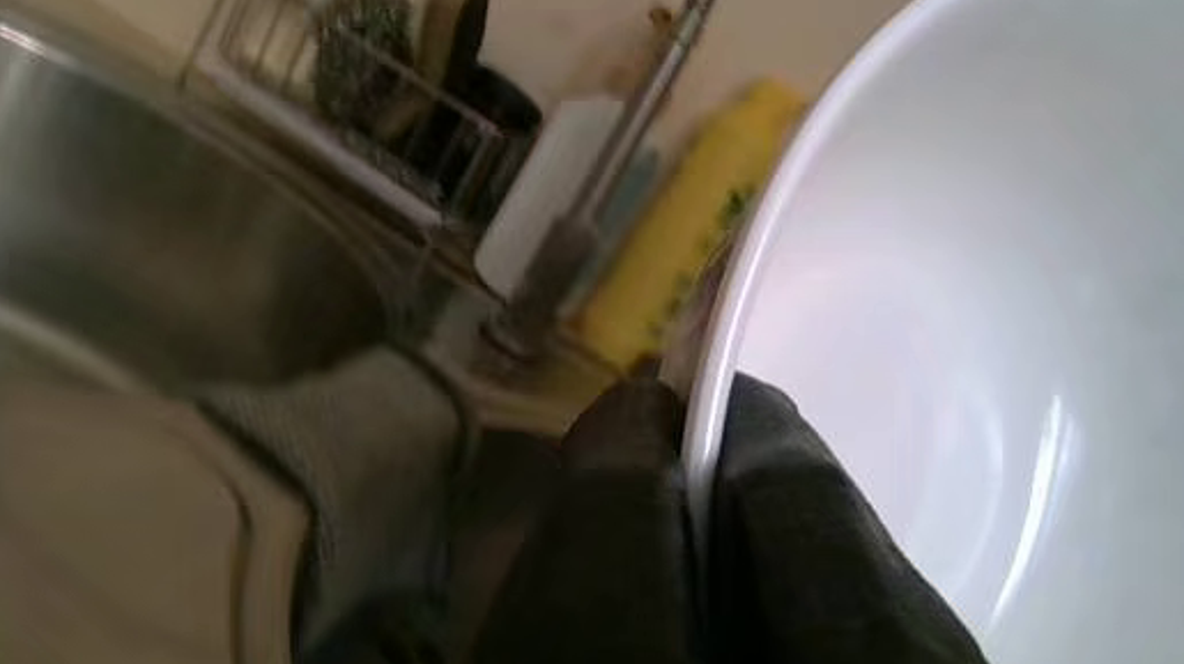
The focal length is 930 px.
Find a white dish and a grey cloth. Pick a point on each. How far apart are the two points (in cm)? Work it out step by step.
White dish: at (1035, 260), depth ~ 14.6 cm
Grey cloth: at (371, 437), depth ~ 32.0 cm
Offset across the image ~ 15.3 cm
Depth offset = 32.0 - 14.6 = 17.4 cm
Straight-line distance = sqrt(offset across the image**2 + depth offset**2) = sqrt(15.3**2 + 17.4**2) = 23.2 cm
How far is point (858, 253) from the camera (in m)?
0.14
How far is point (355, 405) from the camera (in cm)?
33.1
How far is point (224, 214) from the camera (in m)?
0.53
